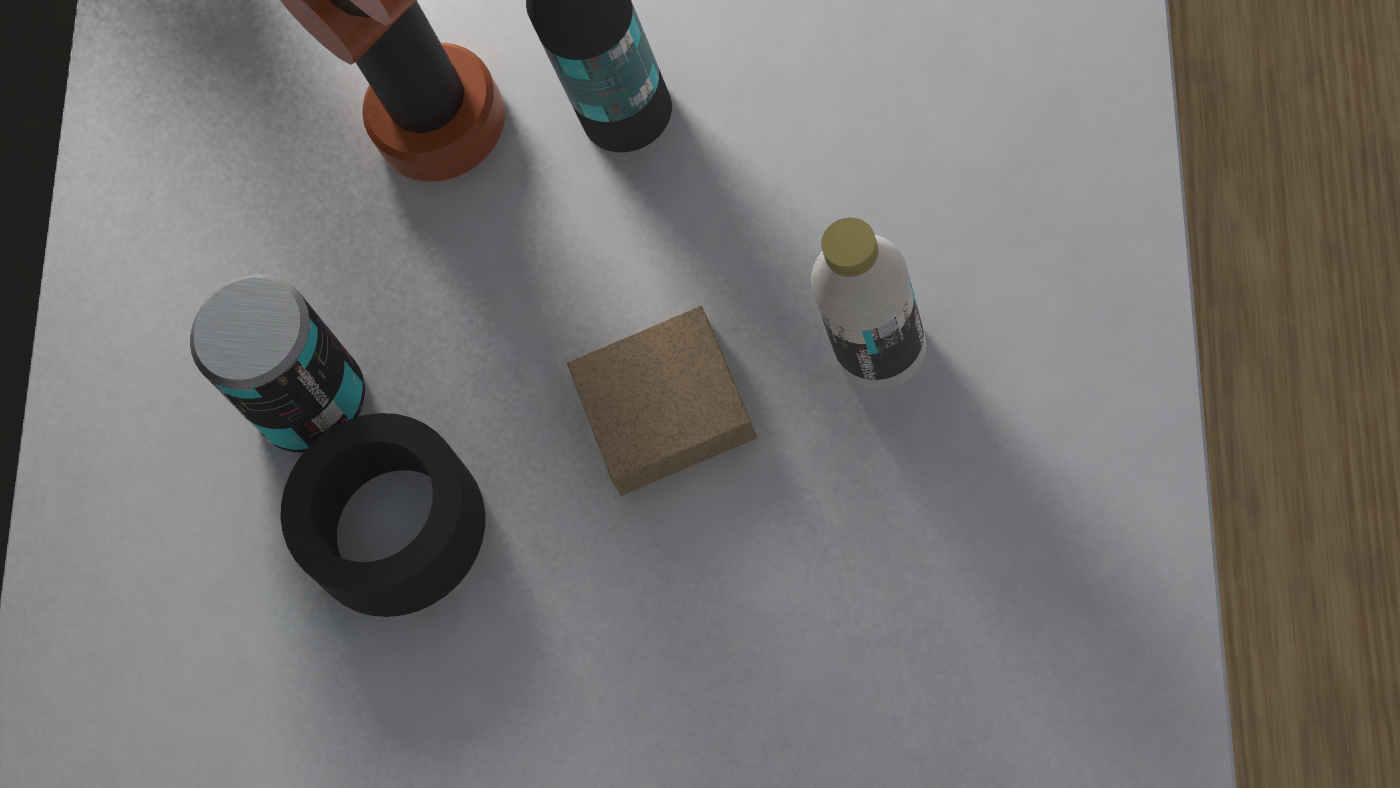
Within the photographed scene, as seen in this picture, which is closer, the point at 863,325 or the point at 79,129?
the point at 863,325

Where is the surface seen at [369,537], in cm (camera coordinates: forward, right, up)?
(143.1, -20.2, -8.8)

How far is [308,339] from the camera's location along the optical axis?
1.373 metres

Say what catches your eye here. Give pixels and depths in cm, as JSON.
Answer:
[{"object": "bottle", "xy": [868, 306], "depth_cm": 130.7}, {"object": "can", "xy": [276, 361], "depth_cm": 136.4}]

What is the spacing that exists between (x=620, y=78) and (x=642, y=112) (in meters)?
0.047

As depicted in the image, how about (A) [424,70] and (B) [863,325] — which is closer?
(B) [863,325]

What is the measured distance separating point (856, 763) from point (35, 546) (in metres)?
0.541

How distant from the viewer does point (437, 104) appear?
4.838 feet

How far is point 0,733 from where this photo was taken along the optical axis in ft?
4.685

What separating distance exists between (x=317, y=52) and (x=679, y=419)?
394 millimetres

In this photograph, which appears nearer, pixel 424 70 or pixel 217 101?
pixel 424 70

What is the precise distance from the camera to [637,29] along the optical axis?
1.417 m

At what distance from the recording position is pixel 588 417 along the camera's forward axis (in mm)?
1405

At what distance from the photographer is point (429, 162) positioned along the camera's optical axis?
1.494m

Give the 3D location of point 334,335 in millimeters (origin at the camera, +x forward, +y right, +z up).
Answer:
(1440, -224, 36)

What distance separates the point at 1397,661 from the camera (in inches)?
84.17

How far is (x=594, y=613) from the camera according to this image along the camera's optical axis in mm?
1383

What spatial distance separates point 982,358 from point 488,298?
0.315 metres
